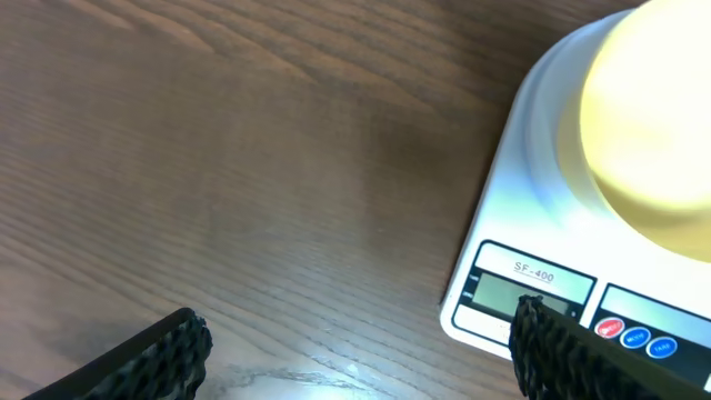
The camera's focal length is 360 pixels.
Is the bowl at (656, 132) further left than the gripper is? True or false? False.
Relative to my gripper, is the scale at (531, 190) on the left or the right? Right.
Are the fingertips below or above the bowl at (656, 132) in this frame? Below.
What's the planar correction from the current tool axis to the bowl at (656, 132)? Right: 160 mm, up: 21 mm.
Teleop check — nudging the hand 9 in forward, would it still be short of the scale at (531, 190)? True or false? False.
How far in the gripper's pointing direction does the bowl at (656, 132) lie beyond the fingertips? Approx. 118 mm.
